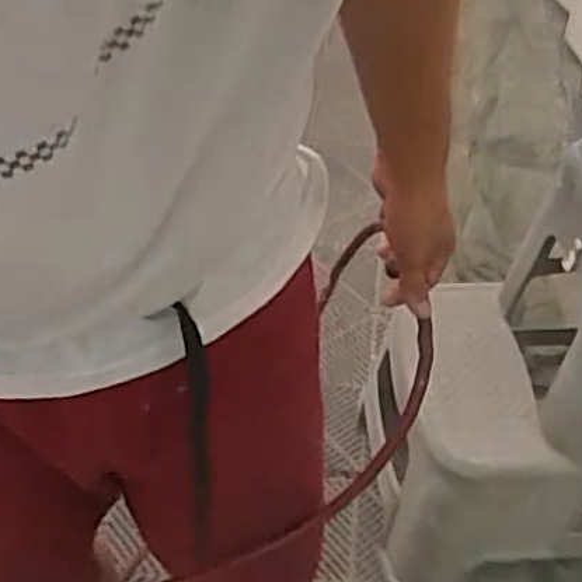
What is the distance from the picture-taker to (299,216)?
623 millimetres

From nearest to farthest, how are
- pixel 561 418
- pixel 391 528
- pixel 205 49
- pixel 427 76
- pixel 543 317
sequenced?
pixel 205 49
pixel 427 76
pixel 561 418
pixel 391 528
pixel 543 317

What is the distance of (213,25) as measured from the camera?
12.71 inches

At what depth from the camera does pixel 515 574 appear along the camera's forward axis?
1.339m

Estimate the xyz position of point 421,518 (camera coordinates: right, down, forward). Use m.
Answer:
(0.184, 0.322, 1.168)

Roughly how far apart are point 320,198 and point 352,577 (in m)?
0.841

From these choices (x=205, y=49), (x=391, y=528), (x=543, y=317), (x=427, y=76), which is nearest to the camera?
(x=205, y=49)

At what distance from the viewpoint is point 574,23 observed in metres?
2.241

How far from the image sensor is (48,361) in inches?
21.20

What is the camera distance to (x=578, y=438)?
107.4 centimetres

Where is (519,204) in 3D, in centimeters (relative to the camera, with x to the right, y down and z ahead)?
(54.7, -20.8, 199.8)

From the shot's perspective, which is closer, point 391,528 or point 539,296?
point 391,528

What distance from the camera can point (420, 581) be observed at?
1.268 m

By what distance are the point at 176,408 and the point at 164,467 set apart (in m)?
0.054

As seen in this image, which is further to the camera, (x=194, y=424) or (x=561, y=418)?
(x=561, y=418)

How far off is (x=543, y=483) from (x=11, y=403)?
2.468 ft

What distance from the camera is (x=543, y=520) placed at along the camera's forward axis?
1.113 meters

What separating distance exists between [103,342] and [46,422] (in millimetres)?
97

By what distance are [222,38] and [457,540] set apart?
1.011m

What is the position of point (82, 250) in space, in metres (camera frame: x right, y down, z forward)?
(-0.087, -0.017, 0.367)

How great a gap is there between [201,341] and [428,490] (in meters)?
0.646

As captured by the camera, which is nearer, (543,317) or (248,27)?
(248,27)

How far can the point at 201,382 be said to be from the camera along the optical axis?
23.90 inches
